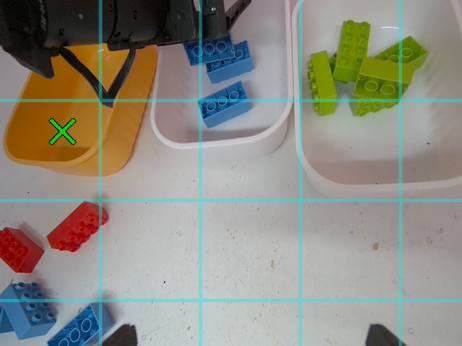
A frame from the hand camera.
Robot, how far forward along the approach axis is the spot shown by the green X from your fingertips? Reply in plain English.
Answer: It's 13 inches.
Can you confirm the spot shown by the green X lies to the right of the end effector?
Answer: No.
